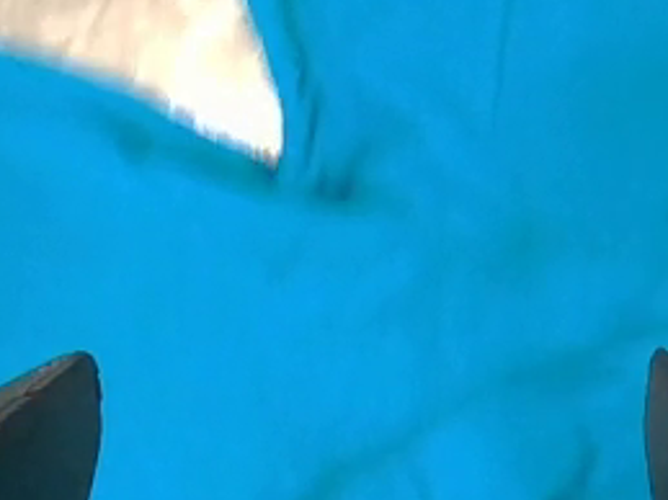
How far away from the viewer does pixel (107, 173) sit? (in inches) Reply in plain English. In camera coordinates, pixel (107, 173) has a depth of 13.2 inches.
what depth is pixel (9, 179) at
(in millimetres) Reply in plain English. Pixel (9, 179) sits 347 millimetres from the camera.
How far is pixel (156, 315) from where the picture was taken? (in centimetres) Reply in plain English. The range from the camera to pixel (156, 315) is 33.1 centimetres.
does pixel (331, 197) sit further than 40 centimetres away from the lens No.
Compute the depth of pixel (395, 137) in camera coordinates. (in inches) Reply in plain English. Along the camera's viewing axis, pixel (395, 137) is 11.9 inches out.
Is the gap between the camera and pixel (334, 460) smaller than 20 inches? Yes.
